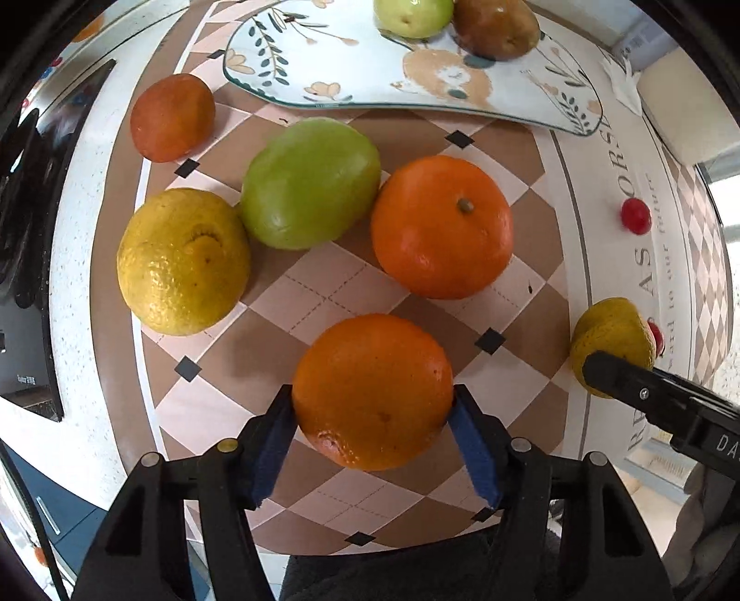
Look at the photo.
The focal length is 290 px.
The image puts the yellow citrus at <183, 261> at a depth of 8 centimetres.
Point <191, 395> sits 13 centimetres from the camera.
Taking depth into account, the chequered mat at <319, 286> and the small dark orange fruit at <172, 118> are 12 centimetres apart.
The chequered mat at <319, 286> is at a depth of 14 centimetres.
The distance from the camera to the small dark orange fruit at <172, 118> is 9 centimetres.
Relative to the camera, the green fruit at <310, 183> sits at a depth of 9 centimetres.
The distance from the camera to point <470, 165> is 10 centimetres.
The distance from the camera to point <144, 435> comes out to 13 centimetres.
